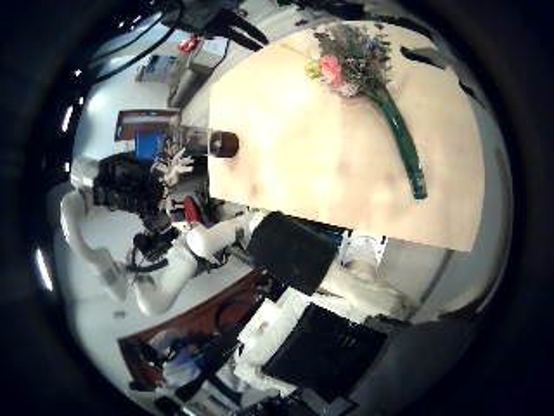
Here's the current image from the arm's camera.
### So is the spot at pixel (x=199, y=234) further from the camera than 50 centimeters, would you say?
no

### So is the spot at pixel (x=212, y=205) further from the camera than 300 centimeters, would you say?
no

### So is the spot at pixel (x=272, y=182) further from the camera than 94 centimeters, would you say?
no

